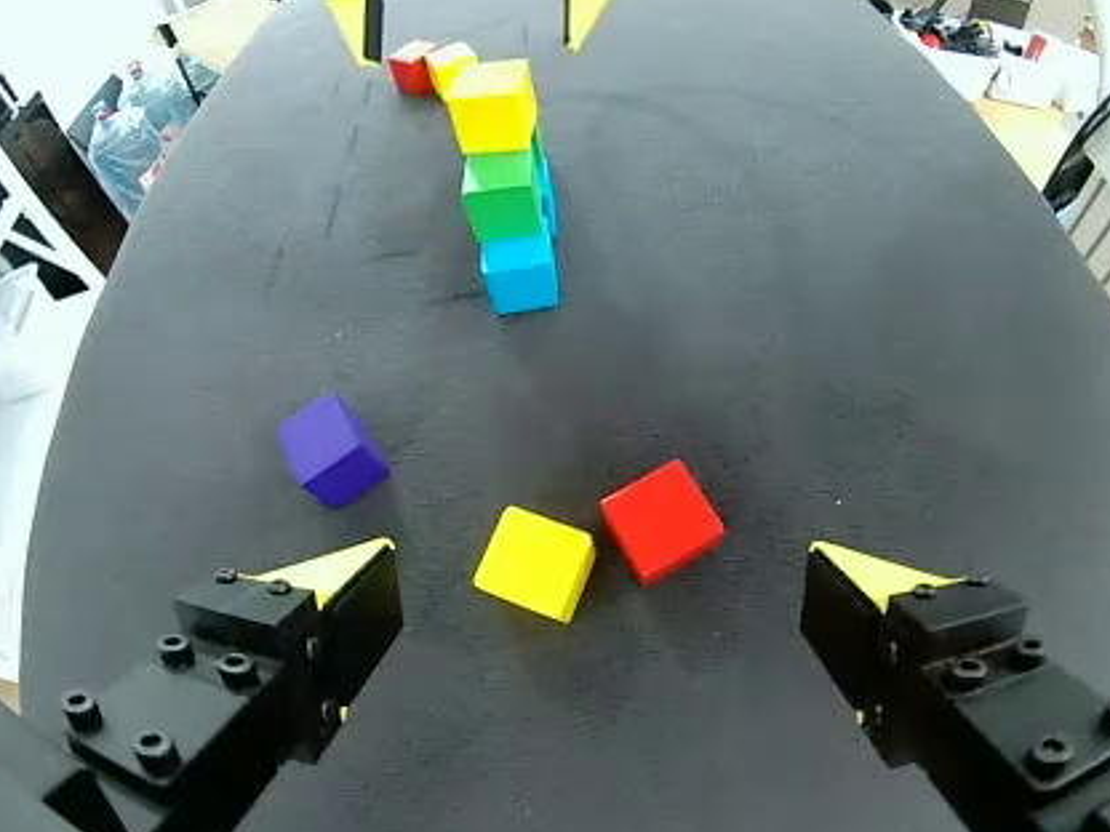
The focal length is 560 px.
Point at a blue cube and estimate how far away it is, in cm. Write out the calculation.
Pixel: (516, 268)
Edges: (485, 280), (556, 269)
Size in pixels = √((556 − 485)² + (280 − 269)²) = 72 px
True size ≈ 3.1 cm
Distance from the camera = focal length × true size / size in pixels = 560 × 3.1 / 72 = 24.1 cm
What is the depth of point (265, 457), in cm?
22.6
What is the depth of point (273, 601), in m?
0.07
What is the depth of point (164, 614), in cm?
18.3
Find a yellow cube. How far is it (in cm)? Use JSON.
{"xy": [534, 566], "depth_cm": 17.1}
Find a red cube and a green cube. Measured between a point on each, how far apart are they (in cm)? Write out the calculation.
Red cube: at (660, 518), depth ≈ 17.8 cm
Green cube: at (500, 185), depth ≈ 22.0 cm
Offset in the image plane ≈ 13.6 cm
Depth offset = 22.0 − 17.8 = 4.2 cm
Straight-line distance = √(offset in the image plane² + depth offset²) = √(13.6² + 4.2²) = 14.2 cm
